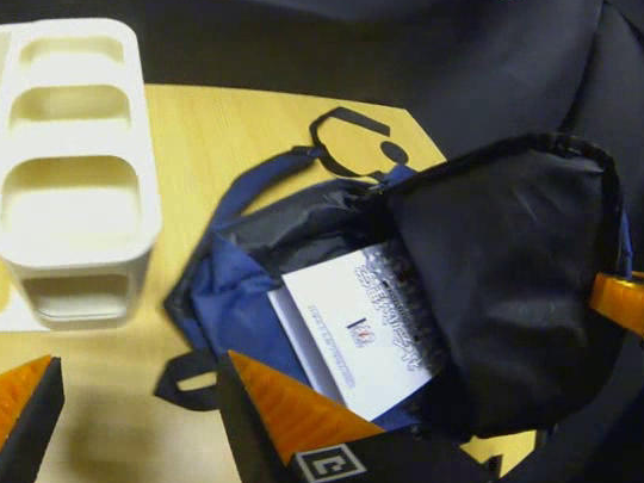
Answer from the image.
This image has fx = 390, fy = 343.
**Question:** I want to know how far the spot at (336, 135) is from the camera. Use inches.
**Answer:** 21.5 in.

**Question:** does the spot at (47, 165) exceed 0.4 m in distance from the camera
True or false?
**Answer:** False.

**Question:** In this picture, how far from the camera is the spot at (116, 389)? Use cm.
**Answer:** 24.2 cm.

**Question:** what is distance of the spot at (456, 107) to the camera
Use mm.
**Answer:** 669 mm.

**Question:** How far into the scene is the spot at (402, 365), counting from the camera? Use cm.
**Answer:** 33.0 cm.

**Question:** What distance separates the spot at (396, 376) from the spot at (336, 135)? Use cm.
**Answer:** 38.1 cm.

